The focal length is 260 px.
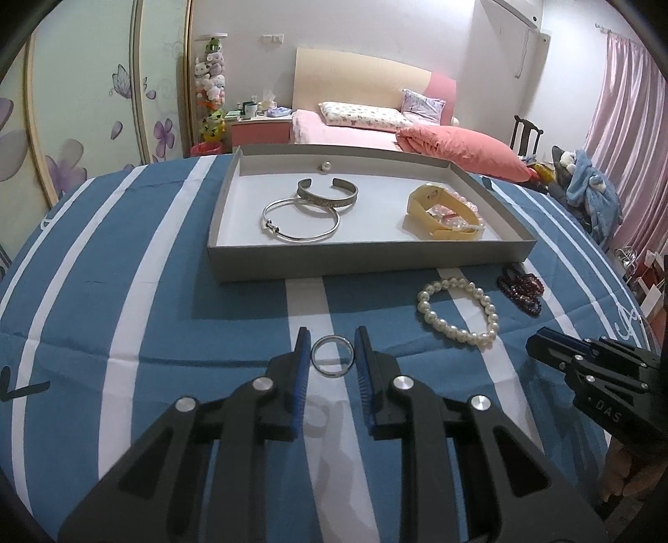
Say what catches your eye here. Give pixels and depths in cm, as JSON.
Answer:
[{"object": "tray", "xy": [368, 262], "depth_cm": 18.7}, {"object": "striped bed cover", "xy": [125, 292], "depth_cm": 15.3}]

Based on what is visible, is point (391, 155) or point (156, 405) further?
point (391, 155)

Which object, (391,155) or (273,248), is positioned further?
(391,155)

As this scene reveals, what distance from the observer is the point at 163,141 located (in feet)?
4.008

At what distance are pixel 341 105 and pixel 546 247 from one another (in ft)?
6.123

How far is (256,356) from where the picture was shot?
5.54 inches

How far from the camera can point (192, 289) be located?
167 millimetres

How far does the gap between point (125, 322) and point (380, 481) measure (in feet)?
0.630

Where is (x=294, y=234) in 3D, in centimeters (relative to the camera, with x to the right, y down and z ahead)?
(-3.4, -3.3, 22.0)

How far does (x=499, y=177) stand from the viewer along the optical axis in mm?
1116

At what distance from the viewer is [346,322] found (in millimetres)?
166

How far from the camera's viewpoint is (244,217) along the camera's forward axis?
229mm

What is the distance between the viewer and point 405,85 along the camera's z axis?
168.9cm

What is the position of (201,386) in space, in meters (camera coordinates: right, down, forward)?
(-0.075, 0.065, 0.121)

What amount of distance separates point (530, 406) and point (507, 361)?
0.042m

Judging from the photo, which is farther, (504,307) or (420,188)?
(420,188)

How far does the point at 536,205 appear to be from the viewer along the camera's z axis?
0.409m

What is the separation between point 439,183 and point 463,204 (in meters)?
0.130
